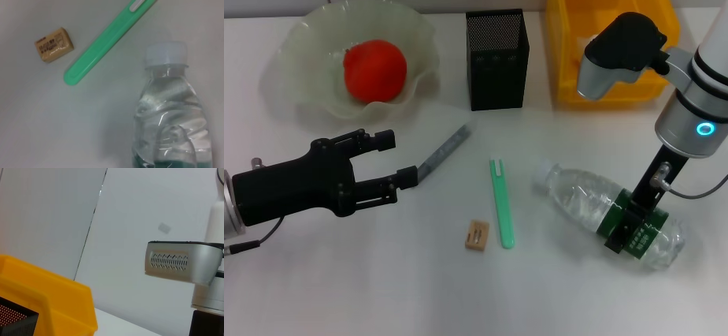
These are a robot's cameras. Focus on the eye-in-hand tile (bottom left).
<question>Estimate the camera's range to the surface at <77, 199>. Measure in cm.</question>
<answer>81 centimetres.</answer>
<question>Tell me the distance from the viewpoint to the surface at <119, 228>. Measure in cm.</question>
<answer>91 centimetres.</answer>
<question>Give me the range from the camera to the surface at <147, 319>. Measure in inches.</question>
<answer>35 inches.</answer>
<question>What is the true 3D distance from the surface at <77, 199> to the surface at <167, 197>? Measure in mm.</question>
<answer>240 millimetres.</answer>
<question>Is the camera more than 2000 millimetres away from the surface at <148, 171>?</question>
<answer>No.</answer>
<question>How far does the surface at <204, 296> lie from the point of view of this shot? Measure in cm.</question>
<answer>41 centimetres.</answer>
